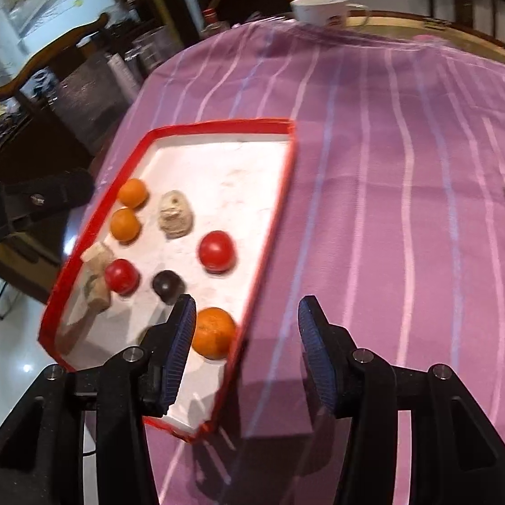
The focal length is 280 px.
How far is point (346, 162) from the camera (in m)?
0.251
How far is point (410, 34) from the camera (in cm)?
41.2
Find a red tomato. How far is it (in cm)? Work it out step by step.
Position in the image: (217, 257)
Endpoints: (211, 232), (221, 272)
Size in pixels = sqrt((221 - 211)**2 + (272 - 232)**2) = 41 px
Physical size ~ 3.3 cm
Distance = focal length * physical size / size in pixels = 280 * 3.3 / 41 = 22.5 cm
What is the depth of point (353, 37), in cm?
37.9
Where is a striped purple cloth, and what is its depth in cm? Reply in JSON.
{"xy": [401, 228], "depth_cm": 20.3}
